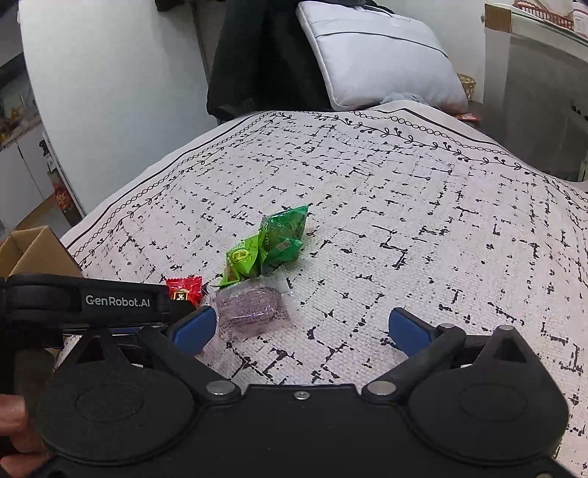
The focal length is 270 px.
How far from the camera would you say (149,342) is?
2.89 inches

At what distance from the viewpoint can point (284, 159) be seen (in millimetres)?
365

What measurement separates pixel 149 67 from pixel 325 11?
3.589 ft

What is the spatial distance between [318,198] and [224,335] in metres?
0.170

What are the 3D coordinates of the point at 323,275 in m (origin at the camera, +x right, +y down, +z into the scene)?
(0.016, 0.025, 0.211)

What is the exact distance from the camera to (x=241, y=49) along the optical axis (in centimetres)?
44.1

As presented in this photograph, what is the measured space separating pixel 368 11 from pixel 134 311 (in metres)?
0.691

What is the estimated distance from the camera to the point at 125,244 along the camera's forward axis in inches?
11.49

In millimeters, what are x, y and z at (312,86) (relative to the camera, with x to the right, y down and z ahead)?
(20, -294, 453)

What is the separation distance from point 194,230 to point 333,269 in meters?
0.163

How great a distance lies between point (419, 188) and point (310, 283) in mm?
166

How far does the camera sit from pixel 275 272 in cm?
22.2

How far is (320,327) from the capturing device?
177mm

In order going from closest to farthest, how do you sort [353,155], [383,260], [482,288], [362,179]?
1. [482,288]
2. [383,260]
3. [362,179]
4. [353,155]

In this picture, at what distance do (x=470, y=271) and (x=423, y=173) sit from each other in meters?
0.150

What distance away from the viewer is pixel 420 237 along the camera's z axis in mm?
220

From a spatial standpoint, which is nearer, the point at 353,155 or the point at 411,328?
the point at 411,328

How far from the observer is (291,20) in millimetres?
420

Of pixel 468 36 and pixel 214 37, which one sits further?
pixel 214 37

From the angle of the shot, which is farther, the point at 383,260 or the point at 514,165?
the point at 514,165

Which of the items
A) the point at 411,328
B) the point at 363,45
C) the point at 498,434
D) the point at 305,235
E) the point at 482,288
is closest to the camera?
the point at 498,434

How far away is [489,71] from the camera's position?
0.968 ft

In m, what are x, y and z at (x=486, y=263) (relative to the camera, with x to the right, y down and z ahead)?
(0.147, 0.016, 0.183)
